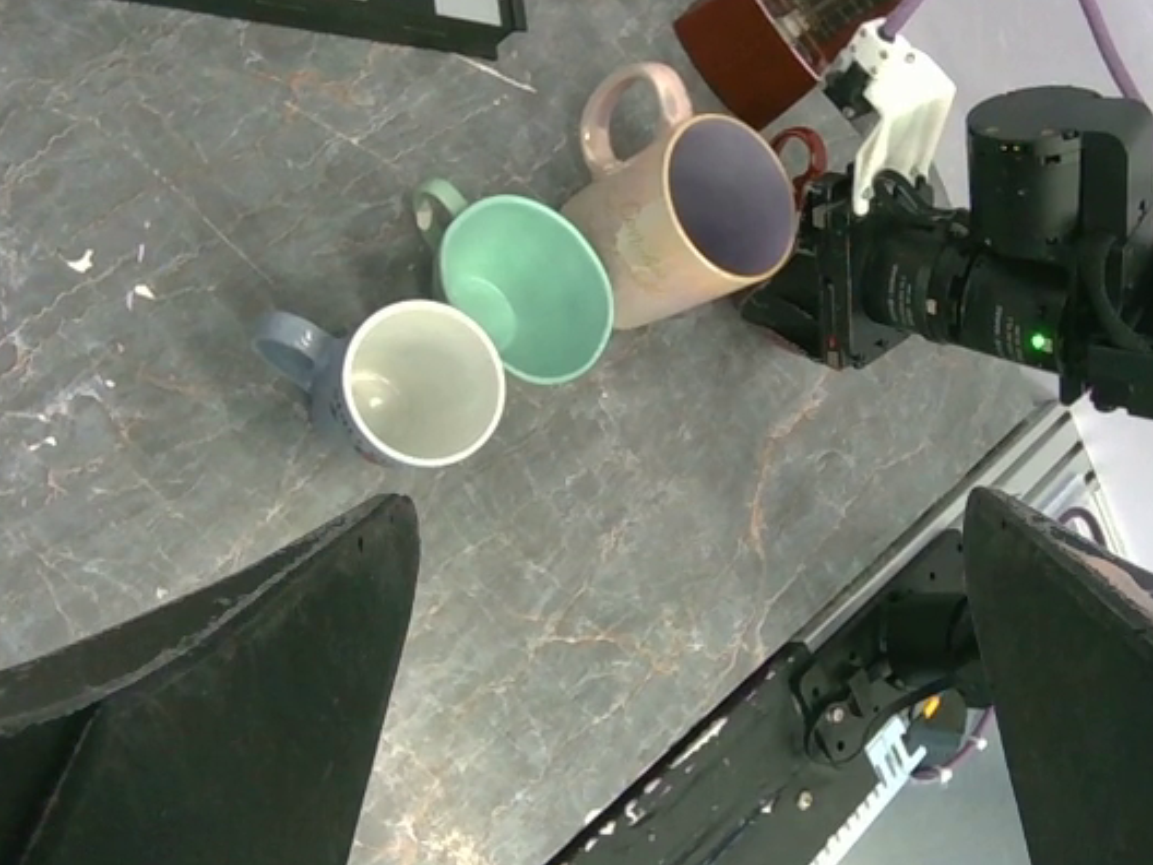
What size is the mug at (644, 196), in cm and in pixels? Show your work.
Real span ≈ 10.7 cm
Edge pixels: (579, 227), (765, 140)
Span in pixels = sqrt((765 - 579)^2 + (227 - 140)^2) = 205 px
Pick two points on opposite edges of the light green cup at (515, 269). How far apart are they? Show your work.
Real span ≈ 11.5 cm
Edge pixels: (435, 181), (597, 359)
Span in pixels = sqrt((597 - 435)^2 + (359 - 181)^2) = 241 px
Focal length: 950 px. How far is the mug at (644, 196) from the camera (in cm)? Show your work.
Depth = focal length * real span / span in pixels = 950 * 10.7 / 205 = 49.6 cm
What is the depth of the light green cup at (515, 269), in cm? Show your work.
Depth = focal length * real span / span in pixels = 950 * 11.5 / 241 = 45.3 cm
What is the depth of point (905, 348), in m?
0.717
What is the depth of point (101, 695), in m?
0.072
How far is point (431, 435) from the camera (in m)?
0.408
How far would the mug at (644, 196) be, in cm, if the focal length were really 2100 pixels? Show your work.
Depth = focal length * real span / span in pixels = 2100 * 10.7 / 205 = 109.6 cm
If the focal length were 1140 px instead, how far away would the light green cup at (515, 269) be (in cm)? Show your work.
Depth = focal length * real span / span in pixels = 1140 * 11.5 / 241 = 54.4 cm
